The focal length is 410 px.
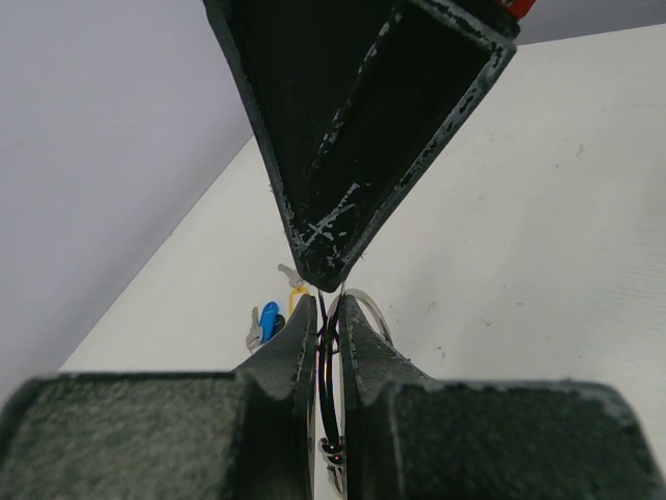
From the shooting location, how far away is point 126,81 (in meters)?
0.592

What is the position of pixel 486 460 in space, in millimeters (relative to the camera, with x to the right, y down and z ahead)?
(11, 15, 30)

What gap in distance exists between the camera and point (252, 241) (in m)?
0.539

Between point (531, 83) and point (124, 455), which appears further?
point (531, 83)

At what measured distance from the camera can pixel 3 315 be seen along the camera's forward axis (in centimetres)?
52.9

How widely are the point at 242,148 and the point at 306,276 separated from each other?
0.647 metres

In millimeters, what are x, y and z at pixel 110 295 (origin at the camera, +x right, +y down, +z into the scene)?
(-344, 63, 625)

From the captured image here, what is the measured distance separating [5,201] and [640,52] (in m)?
0.758

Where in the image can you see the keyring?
(330, 400)

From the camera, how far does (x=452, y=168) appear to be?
451 millimetres

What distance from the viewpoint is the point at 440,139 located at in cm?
9.4

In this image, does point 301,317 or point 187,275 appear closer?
point 301,317

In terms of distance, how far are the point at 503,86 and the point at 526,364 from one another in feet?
1.165

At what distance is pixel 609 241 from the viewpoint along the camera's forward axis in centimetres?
31.9

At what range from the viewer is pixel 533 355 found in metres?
0.294

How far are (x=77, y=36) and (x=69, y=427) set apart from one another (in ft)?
2.196

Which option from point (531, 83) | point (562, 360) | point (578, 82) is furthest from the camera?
point (531, 83)

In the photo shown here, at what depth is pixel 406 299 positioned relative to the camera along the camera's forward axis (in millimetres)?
374
